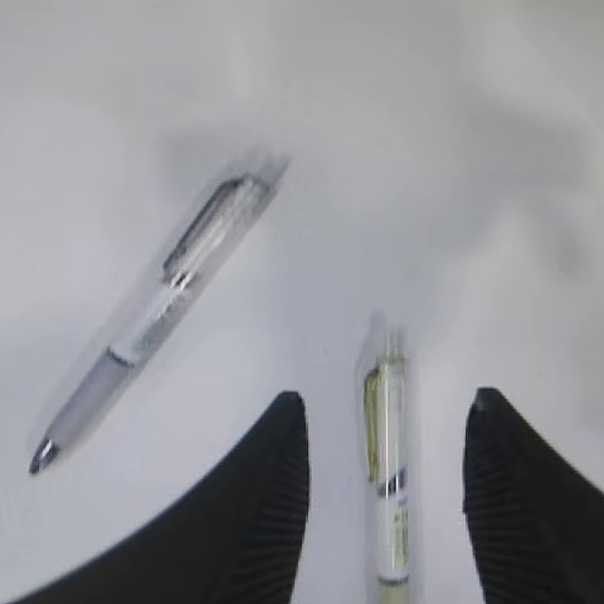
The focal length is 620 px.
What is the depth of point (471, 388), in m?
0.24
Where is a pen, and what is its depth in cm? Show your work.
Location: (240, 200)
Edge pixels: (30, 473), (271, 158)
Size in pixels = sqrt((271 - 30)**2 + (473 - 158)**2) = 397 px
True size ~ 14.6 cm
Depth = focal length * true size / size in pixels = 620 * 14.6 / 397 = 22.8 cm
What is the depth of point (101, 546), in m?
0.23
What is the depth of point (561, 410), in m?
0.24
